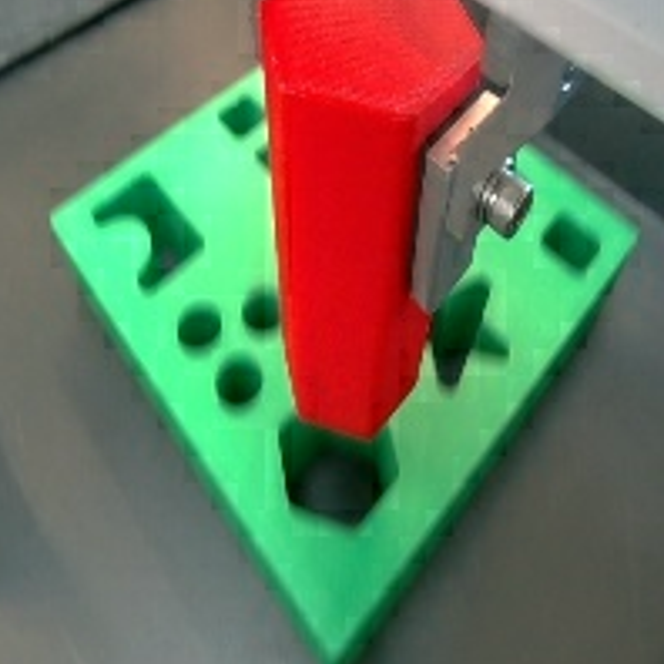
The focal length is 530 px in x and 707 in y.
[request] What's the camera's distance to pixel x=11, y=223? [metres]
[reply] Roughly 0.350m.
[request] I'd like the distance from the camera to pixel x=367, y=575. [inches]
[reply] About 7.9in.
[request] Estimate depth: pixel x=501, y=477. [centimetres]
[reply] The camera is 27.1cm from pixel x=501, y=477.
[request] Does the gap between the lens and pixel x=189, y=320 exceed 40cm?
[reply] nope
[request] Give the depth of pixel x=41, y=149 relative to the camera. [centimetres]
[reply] Its depth is about 38.2cm.
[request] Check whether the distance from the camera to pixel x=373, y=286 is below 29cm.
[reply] yep
